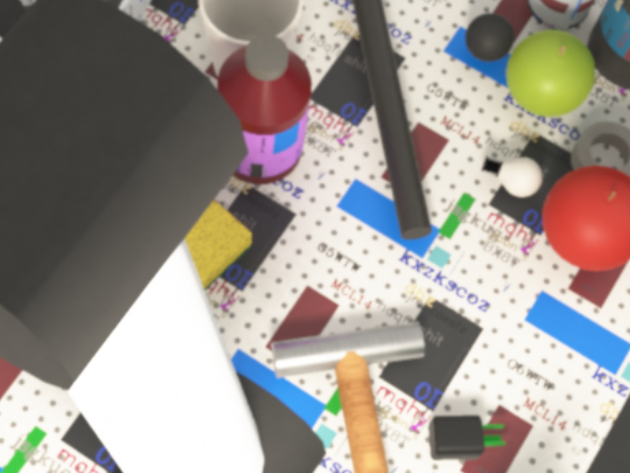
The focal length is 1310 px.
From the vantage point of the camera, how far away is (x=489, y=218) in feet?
3.410

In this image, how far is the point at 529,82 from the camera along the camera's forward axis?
3.377 feet

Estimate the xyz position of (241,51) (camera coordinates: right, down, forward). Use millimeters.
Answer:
(-54, -135, 951)

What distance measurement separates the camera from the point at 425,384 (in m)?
0.985

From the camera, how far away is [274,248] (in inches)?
40.01

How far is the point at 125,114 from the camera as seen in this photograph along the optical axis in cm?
43.4

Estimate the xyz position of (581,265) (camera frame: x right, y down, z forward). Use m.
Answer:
(0.200, 0.022, 0.994)

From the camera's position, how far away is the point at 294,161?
1026 millimetres

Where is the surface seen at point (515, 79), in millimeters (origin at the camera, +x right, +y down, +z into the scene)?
(158, -123, 1039)

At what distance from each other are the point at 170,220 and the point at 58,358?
6.2 centimetres

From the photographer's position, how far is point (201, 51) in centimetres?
107.6

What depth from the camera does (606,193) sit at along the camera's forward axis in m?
0.972

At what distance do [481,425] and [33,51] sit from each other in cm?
58.4

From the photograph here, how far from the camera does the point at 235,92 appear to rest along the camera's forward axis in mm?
934

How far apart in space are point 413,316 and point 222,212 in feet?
0.544
